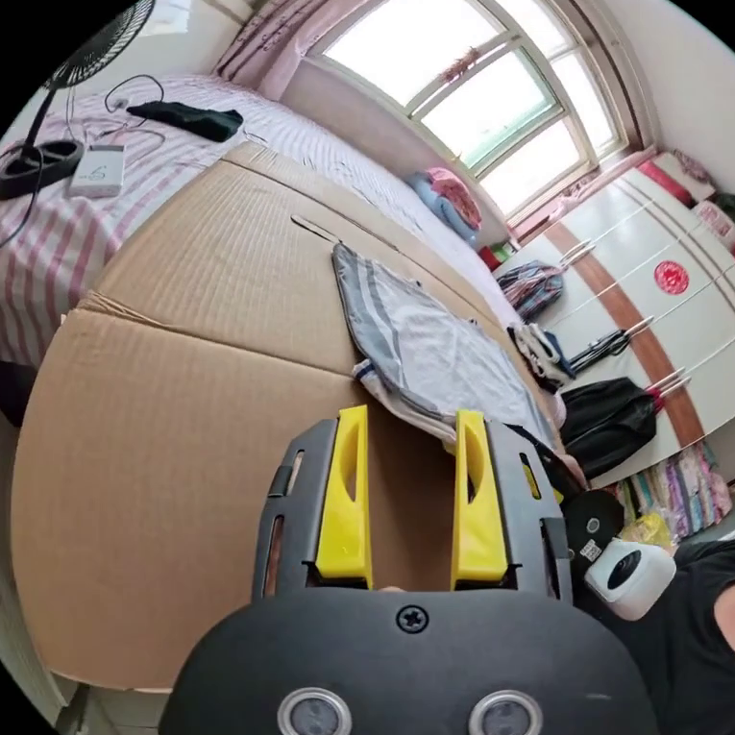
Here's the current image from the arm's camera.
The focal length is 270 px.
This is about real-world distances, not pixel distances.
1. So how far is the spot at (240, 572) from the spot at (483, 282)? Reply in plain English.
Looks like 5.7 ft.
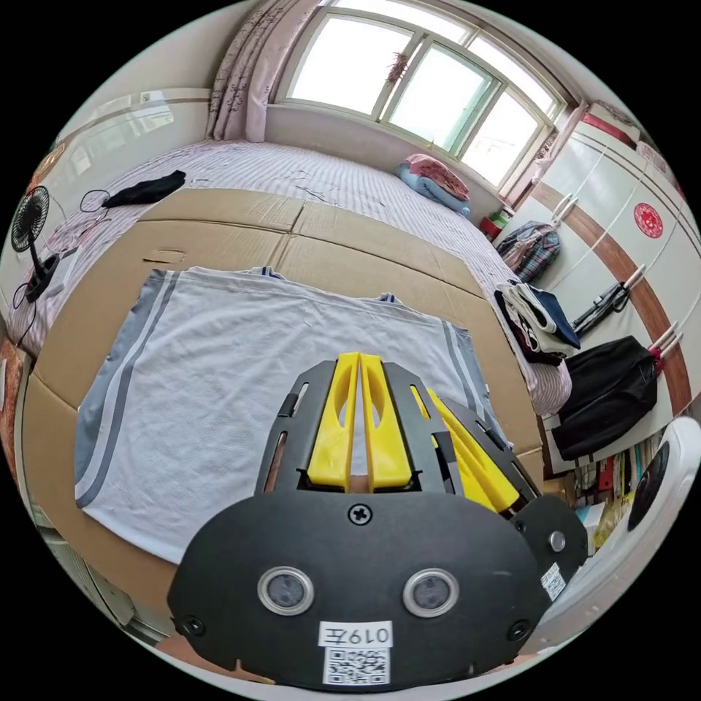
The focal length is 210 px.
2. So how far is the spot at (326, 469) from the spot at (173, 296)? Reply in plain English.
Looks like 1.2 ft.
